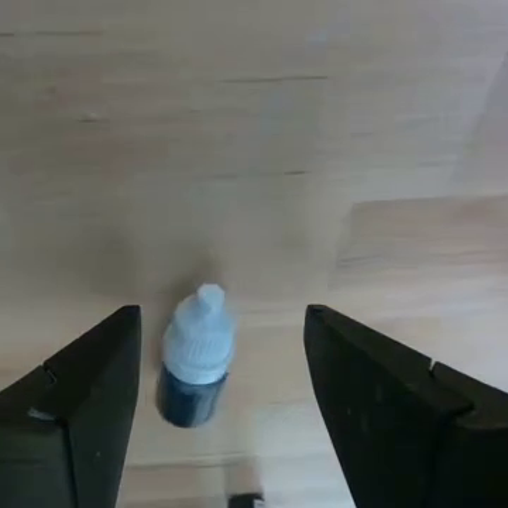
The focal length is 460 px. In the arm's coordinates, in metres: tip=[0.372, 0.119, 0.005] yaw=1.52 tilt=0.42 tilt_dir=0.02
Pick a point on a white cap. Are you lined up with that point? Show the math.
White cap: at (196, 374)
Spot straight below the gripper: (233, 324)
Offset right in the image ≈ -0.009 m
Offset up in the image ≈ -0.011 m
Image right, in the arm's axes = (cos(yaw), sin(yaw)) = (cos(1.52), sin(1.52)) = (0.051, 0.999)
Image up, in the arm's axes = (-sin(yaw), cos(yaw)) = (-0.999, 0.051)
Move = offset right × image right + offset up × image up = -0.009 × (0.051, 0.999) + (-0.011) × (-0.999, 0.051) = (0.011, -0.010) m
Target = tip + move = (0.372, 0.119) + (0.011, -0.010) = (0.383, 0.109) m
Length of the move = √(0.011² + (-0.010)²) = 0.015 m
Lined up (within 0.02 m)? 0.015 < 0.02, so yes
